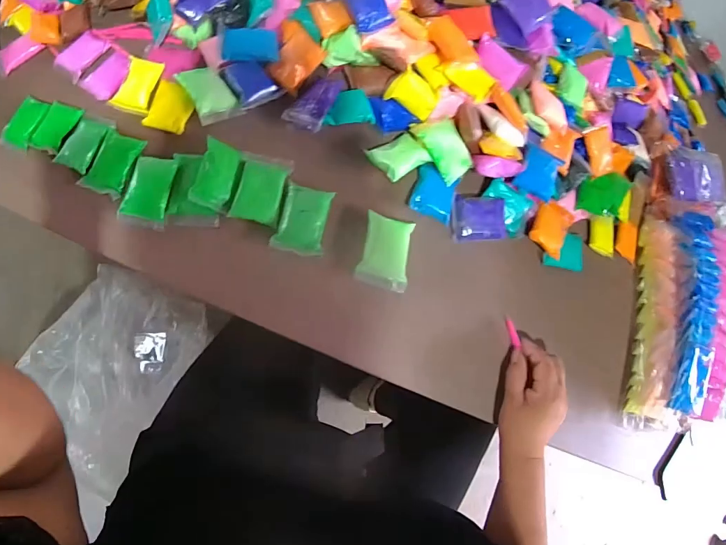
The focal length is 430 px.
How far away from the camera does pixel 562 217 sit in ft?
1.618

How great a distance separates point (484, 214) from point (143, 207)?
0.367 metres

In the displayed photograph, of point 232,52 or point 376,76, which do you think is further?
point 376,76

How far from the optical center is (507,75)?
455mm

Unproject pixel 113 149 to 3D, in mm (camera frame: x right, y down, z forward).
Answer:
(-255, -134, 382)

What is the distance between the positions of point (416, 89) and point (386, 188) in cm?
11.8

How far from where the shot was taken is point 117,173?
38.3cm

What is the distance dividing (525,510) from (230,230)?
43.2 cm

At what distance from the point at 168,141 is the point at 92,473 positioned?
0.468 m

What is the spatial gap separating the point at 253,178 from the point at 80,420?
20.72 inches

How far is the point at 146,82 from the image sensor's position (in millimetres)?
395

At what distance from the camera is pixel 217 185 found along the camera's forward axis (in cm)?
40.2

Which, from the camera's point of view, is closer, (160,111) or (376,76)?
(160,111)

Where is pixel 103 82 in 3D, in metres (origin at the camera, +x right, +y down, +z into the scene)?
(-0.284, -0.226, 0.392)

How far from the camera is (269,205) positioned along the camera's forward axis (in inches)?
16.36

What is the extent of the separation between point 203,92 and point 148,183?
119 mm

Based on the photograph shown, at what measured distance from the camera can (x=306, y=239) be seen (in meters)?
0.417

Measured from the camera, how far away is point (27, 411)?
170 millimetres

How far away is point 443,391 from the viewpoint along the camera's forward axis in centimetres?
44.5

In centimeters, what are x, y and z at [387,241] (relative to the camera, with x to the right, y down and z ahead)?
(2.6, -3.1, 44.3)
